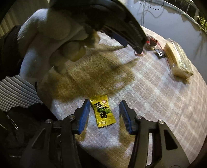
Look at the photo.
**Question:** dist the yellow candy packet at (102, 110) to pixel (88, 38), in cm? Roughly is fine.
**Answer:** I'd say 11 cm.

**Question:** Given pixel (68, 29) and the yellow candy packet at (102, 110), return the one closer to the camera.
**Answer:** It's pixel (68, 29).

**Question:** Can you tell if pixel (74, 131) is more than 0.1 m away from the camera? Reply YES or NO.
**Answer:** NO

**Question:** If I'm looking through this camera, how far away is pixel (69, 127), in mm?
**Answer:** 62 mm from the camera.

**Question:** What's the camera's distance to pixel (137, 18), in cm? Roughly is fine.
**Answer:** It's about 52 cm away.

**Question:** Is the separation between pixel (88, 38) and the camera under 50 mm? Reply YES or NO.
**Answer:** NO

